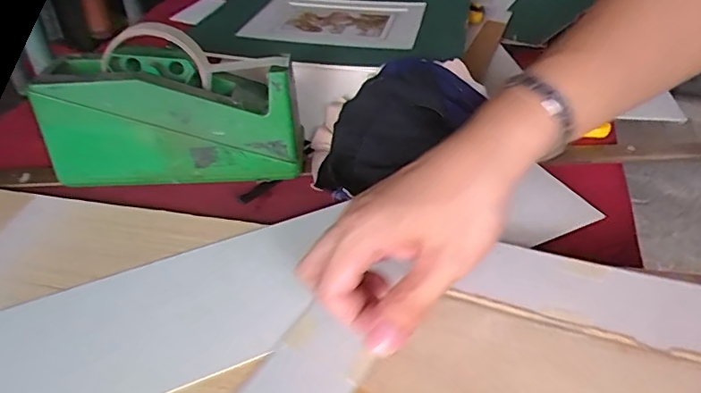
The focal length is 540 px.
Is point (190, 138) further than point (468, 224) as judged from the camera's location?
Yes

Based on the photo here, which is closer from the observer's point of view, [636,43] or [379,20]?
[636,43]

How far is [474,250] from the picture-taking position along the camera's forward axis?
10.64 inches

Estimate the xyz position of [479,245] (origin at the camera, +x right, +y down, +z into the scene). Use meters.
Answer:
(0.064, 0.024, 0.271)

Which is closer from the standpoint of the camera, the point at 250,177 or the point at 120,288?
the point at 120,288

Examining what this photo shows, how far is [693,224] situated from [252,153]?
1.483 meters

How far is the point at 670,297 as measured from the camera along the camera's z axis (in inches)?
12.30

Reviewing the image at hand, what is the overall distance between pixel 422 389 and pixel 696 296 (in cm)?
16.5

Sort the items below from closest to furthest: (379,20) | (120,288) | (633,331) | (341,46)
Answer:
(633,331) → (120,288) → (341,46) → (379,20)

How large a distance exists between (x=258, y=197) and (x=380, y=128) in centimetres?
12.3

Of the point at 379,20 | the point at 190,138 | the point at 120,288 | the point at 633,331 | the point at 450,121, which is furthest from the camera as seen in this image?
the point at 379,20

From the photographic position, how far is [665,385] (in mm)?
266

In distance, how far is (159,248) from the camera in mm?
399

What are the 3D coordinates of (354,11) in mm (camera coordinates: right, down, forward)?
(5, -216, 633)

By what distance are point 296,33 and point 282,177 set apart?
202 millimetres

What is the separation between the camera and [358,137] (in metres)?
0.484

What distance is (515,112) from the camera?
11.09 inches

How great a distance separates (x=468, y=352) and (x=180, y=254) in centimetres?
21.6

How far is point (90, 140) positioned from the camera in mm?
433

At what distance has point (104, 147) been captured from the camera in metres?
0.439

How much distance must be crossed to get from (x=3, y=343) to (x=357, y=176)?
0.934ft

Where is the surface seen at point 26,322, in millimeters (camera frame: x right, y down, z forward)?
(-218, 85, 366)

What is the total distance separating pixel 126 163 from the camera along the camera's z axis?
0.447 metres
